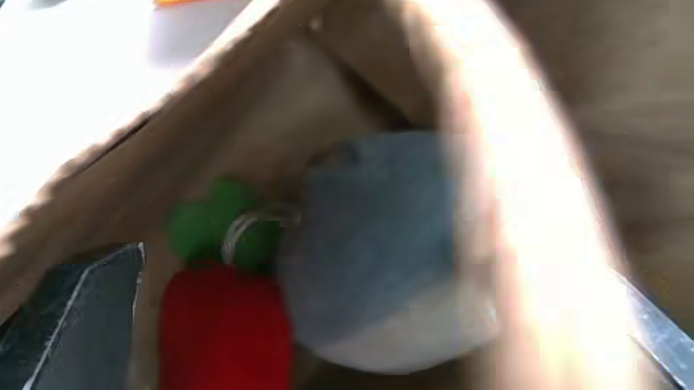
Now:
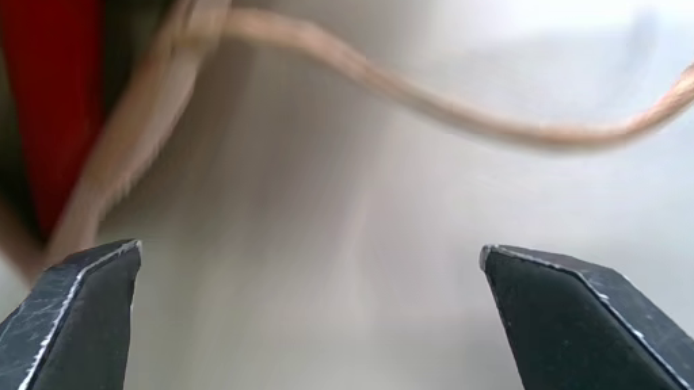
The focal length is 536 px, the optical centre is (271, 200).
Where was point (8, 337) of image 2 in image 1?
on the gripper
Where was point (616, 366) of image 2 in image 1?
on the gripper
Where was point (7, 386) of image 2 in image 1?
on the gripper
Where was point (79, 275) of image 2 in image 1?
on the gripper
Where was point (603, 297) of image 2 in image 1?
on the gripper
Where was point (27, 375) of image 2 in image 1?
on the gripper
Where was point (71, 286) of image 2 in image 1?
on the gripper
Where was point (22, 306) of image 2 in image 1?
on the gripper
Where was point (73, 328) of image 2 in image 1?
on the gripper
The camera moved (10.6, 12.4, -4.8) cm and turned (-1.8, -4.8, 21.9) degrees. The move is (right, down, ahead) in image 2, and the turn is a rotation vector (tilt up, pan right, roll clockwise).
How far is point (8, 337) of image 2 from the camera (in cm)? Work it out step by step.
Same point in image 1: it moves with the camera, so can't triangulate
Estimated depth ≈ 6.3 cm
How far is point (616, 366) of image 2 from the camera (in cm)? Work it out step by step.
Same point in image 1: it moves with the camera, so can't triangulate
Estimated depth ≈ 6.6 cm
